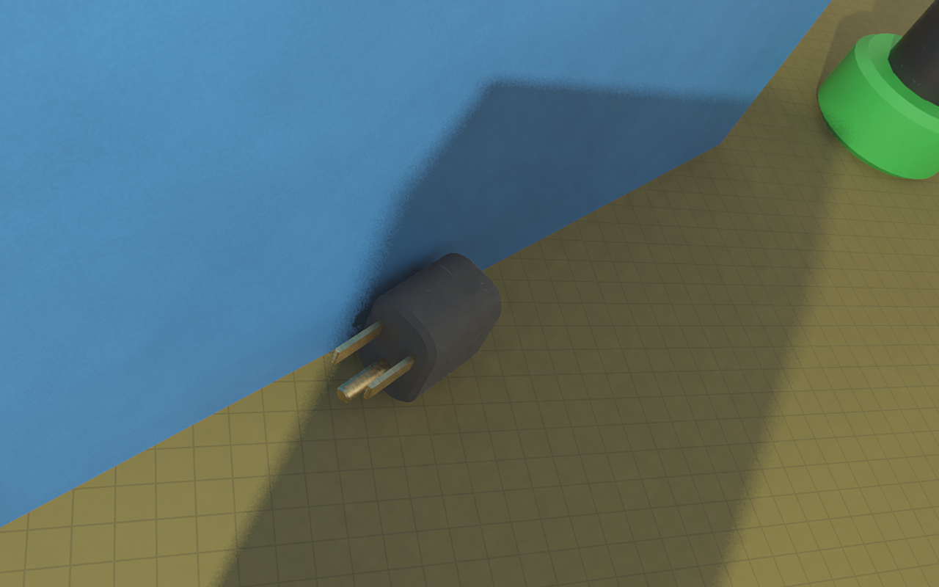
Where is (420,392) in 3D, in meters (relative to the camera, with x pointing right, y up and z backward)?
(-0.013, -0.027, -0.234)

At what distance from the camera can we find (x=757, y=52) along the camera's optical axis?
301 millimetres

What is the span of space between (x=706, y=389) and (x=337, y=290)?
0.449 ft

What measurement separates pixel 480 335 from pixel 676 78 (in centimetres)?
10.4

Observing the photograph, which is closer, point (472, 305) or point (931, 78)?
point (472, 305)

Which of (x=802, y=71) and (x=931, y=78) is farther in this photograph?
(x=802, y=71)

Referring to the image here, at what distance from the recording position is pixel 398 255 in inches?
8.83

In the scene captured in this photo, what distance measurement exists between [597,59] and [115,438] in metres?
0.147

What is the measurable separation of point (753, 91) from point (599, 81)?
0.142 m

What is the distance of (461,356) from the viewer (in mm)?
240

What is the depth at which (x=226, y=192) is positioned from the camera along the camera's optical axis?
0.490 feet

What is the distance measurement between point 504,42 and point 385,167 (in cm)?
3.6

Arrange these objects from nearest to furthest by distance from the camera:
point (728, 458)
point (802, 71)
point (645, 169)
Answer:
point (728, 458)
point (645, 169)
point (802, 71)

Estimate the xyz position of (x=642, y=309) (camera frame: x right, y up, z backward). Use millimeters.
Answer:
(61, -6, -297)

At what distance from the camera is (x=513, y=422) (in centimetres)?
25.2

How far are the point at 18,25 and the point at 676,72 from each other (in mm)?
202

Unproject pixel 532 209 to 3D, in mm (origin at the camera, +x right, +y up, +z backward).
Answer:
(20, 27, -269)

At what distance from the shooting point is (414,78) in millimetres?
162

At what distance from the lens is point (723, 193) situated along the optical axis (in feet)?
1.151

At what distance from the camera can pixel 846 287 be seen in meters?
0.341

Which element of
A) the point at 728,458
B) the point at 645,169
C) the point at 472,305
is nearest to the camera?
the point at 472,305

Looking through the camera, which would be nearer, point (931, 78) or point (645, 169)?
point (645, 169)

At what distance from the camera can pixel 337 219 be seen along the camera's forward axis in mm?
185
